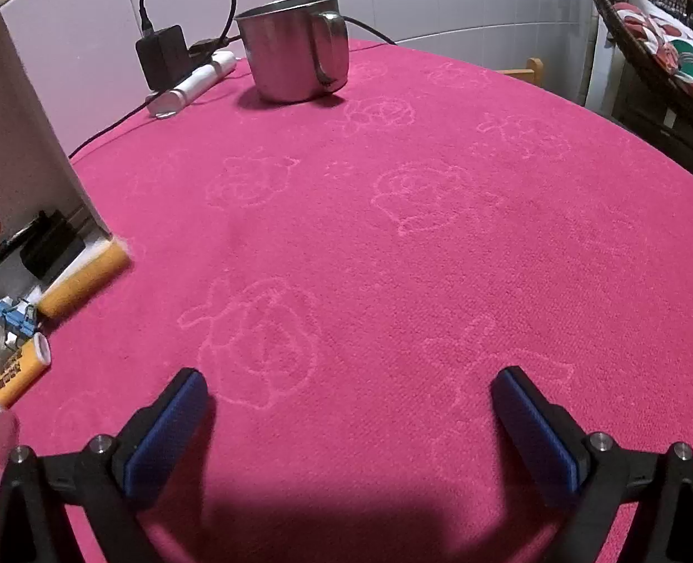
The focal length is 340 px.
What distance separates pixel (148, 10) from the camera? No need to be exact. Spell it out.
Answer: two hundred sixty-nine millimetres
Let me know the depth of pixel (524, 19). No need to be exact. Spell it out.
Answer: seven hundred thirty-four millimetres
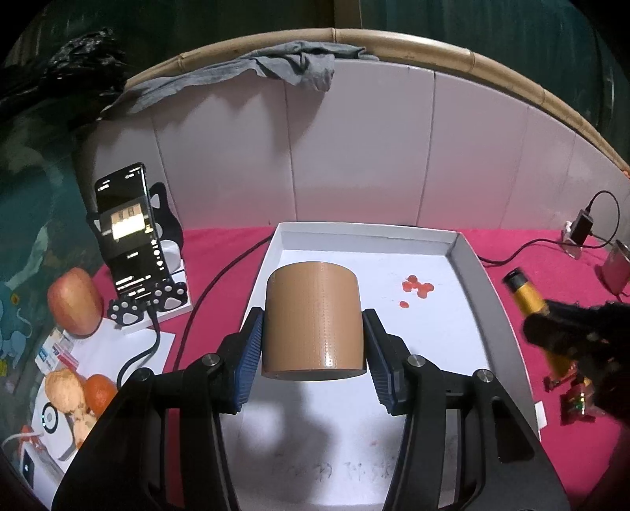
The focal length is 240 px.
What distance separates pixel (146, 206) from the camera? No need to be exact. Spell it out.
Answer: two hundred twenty-four millimetres
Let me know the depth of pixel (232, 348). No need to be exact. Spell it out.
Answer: eighty-three millimetres
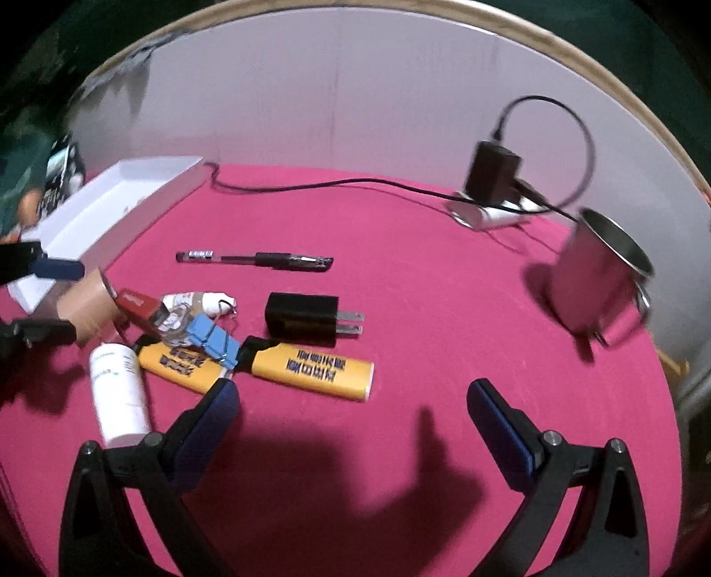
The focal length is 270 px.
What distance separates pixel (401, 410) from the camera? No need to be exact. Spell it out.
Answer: one hundred forty-three millimetres
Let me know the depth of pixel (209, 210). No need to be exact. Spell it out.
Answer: two hundred seventy-seven millimetres
